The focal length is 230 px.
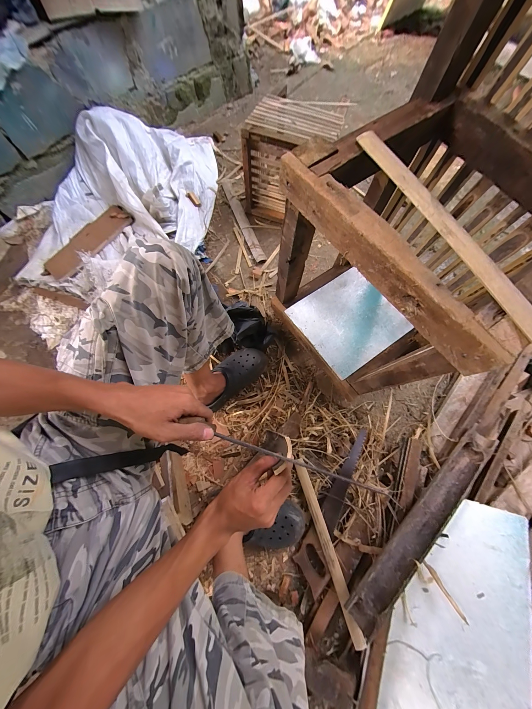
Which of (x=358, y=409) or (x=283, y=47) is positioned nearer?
(x=358, y=409)

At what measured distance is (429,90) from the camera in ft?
1.27

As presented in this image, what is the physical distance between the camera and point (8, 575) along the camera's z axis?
215 millimetres

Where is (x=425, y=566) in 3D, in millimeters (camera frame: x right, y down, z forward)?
(392, 521, 573)

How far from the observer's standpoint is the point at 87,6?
78.9 centimetres

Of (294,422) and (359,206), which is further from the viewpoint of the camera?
(294,422)

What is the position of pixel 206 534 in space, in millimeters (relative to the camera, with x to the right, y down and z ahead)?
(-81, 244, 316)

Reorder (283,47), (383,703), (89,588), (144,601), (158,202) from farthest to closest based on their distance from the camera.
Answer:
(283,47) → (158,202) → (383,703) → (89,588) → (144,601)

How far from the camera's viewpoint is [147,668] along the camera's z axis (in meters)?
0.29

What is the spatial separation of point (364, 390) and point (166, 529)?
541 mm

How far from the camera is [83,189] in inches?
39.36

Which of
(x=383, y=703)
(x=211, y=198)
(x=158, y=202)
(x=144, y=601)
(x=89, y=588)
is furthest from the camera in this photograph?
(x=211, y=198)

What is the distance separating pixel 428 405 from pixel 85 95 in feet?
5.75

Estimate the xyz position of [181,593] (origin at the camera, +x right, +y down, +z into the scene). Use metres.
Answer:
(-0.106, 0.300, 0.292)

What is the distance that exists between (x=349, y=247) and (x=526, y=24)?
0.39m

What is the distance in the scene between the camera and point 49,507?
0.932 ft

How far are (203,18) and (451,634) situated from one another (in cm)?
245.8

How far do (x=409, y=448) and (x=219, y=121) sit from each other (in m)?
1.85

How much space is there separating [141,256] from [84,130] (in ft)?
3.38

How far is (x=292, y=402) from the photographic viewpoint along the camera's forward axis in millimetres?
798

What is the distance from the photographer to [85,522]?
0.31 metres

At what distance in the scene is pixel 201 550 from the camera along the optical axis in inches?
12.15

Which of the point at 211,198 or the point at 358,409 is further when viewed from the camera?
the point at 211,198
